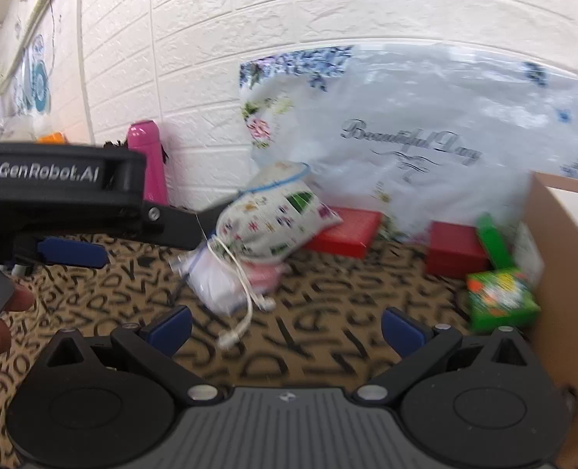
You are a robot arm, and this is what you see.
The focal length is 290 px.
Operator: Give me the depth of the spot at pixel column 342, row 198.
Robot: Approx. 404 mm.
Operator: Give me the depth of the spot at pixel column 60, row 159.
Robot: Approx. 75 mm.
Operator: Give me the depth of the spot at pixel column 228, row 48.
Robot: Approx. 382 mm.
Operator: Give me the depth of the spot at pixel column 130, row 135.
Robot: Approx. 457 mm.
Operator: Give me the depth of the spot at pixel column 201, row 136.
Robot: Approx. 487 mm.
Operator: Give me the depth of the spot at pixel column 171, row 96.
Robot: Approx. 473 mm.
